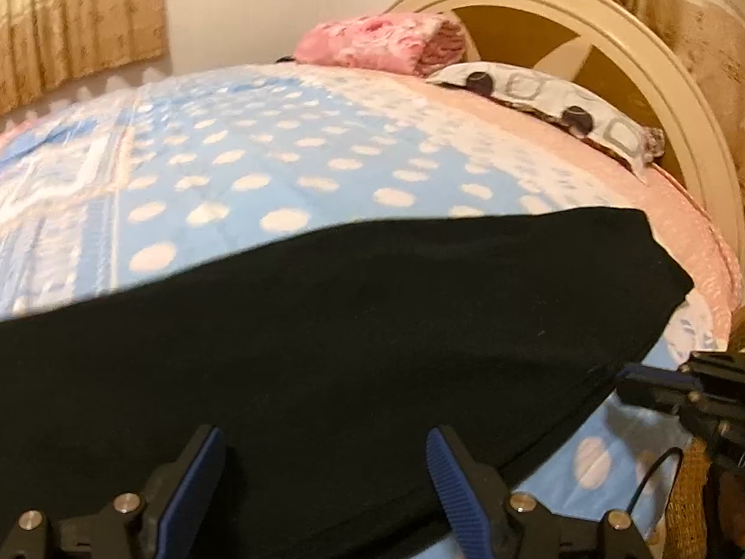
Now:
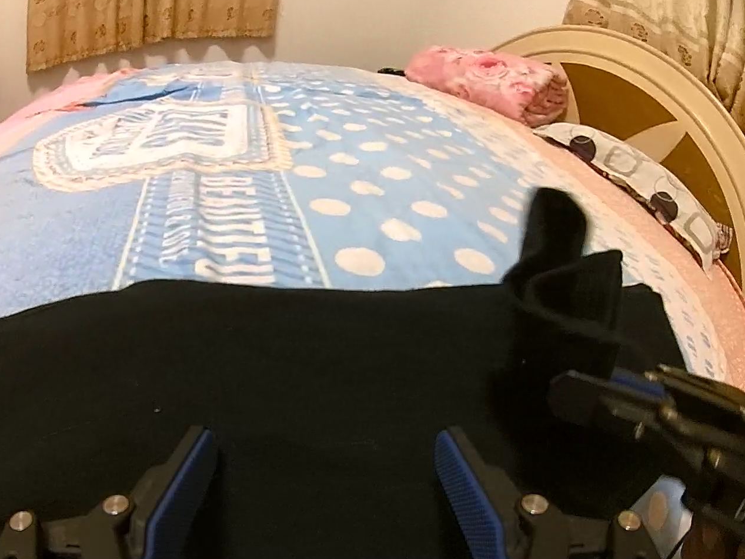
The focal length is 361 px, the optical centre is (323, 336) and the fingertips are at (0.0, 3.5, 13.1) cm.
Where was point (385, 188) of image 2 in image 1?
[211, 176]
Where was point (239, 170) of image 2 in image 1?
[80, 201]
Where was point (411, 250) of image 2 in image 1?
[212, 230]
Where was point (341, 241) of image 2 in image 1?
[142, 243]
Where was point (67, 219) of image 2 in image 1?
out of view
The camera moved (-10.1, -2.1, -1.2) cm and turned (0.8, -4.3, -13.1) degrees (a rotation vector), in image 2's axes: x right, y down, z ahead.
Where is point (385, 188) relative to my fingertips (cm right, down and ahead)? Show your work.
Same point in image 1: (211, 176)
Lens distortion: too large to triangulate
Depth ≈ 30.7 cm
Right of the camera ≈ 5.6 cm
Down from the camera ≈ -13.6 cm
Offset = (right, down, depth) - fingertips = (5.6, -13.6, 30.7) - (0.0, 3.5, 13.1) = (5.6, -17.1, 17.6) cm
Between the fingers? no
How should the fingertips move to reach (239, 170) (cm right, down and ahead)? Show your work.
Same point in image 1: (80, 201)
Lens distortion: too large to triangulate
Depth ≈ 29.9 cm
Right of the camera ≈ -7.8 cm
Down from the camera ≈ -15.2 cm
Offset = (right, down, depth) - fingertips = (-7.8, -15.2, 29.9) - (0.0, 3.5, 13.1) = (-7.8, -18.7, 16.8) cm
Between the fingers? no
